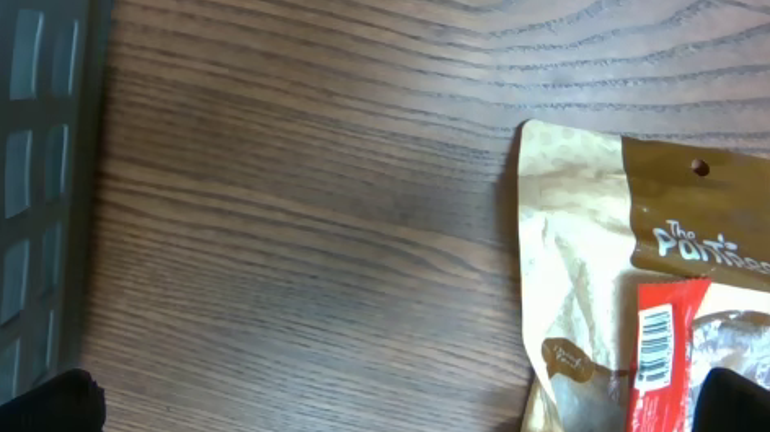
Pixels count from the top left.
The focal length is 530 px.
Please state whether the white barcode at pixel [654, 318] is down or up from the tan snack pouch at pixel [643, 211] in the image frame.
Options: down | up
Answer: down
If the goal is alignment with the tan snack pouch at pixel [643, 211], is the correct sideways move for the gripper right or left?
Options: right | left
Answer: right
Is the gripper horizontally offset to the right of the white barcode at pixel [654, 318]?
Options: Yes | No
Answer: No
